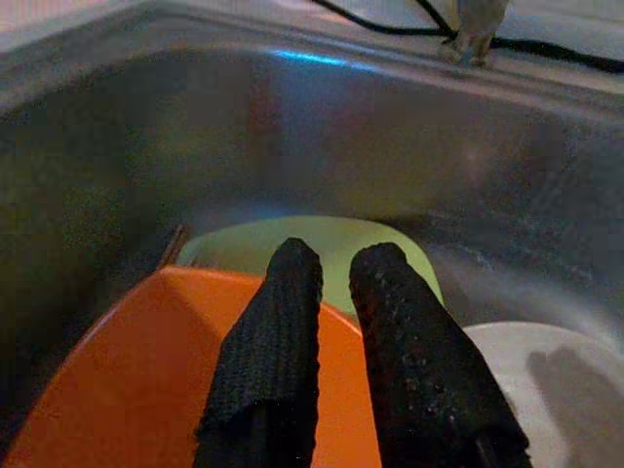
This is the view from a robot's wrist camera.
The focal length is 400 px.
Q: How far is pixel (97, 155) from where the picture was taken? Answer in a sentence.
A: Measured from the camera, pixel (97, 155) is 9.5 in away.
Q: Pixel (152, 34) and pixel (192, 223): which one is nearer to the camera? Answer in a sentence.
A: Comparing pixel (152, 34) and pixel (192, 223), the smaller distance from the camera belongs to pixel (152, 34).
Q: Hey, which is nearer the camera, pixel (561, 137) or pixel (185, 285)? Answer in a sentence.
A: The nearer to the camera, of pixel (561, 137) and pixel (185, 285), is pixel (185, 285).
Q: 6 in: is pixel (550, 117) farther than that from the camera? True or false?
A: true
Q: Pixel (271, 48) is how far from the camera? Answer in a sentence.
A: The estimated depth of pixel (271, 48) from the camera is 11.6 in.
Q: How much distance lies between pixel (152, 34) and pixel (185, 285), point to point? Answer in a sentence.
A: The direct distance between pixel (152, 34) and pixel (185, 285) works out to 7.3 in.
